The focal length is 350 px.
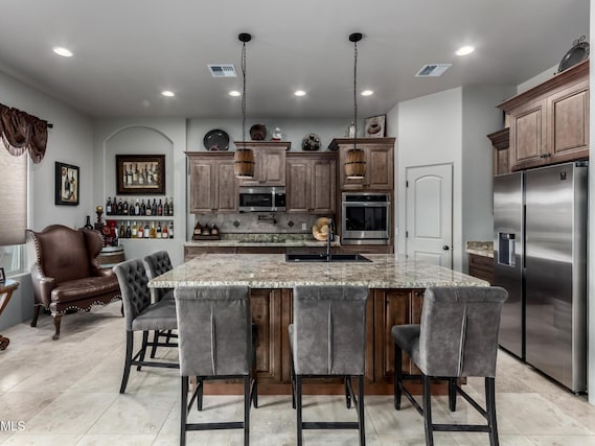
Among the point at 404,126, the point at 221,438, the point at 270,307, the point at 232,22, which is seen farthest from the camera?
the point at 404,126

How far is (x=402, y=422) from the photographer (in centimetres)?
221

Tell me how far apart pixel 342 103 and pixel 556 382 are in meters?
3.93

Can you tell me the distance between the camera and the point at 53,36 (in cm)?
301

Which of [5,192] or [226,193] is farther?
[226,193]

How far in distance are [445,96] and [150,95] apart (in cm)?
388

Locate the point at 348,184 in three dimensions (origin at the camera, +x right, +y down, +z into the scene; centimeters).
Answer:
(75, -57, 514)

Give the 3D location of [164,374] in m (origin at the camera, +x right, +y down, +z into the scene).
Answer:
(-1.10, 1.25, 2.82)

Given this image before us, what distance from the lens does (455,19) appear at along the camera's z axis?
9.49ft

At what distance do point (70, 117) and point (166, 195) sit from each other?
5.74 feet

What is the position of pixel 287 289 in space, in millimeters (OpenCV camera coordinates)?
(-75, 463, 2399)

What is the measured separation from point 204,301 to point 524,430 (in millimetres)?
2077

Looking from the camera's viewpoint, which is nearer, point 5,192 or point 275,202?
point 5,192

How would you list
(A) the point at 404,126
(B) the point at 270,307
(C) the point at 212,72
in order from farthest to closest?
(A) the point at 404,126 → (C) the point at 212,72 → (B) the point at 270,307

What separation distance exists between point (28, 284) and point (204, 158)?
2.85m

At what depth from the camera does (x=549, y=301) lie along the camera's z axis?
2773 millimetres

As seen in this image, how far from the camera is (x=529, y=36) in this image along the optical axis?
3198 millimetres

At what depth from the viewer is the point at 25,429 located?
2.05m

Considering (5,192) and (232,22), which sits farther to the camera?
(5,192)

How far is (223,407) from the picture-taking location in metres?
2.32

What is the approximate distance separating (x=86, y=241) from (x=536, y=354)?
16.7 feet

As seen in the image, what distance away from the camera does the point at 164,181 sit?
564 cm

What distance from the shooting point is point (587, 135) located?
257 centimetres
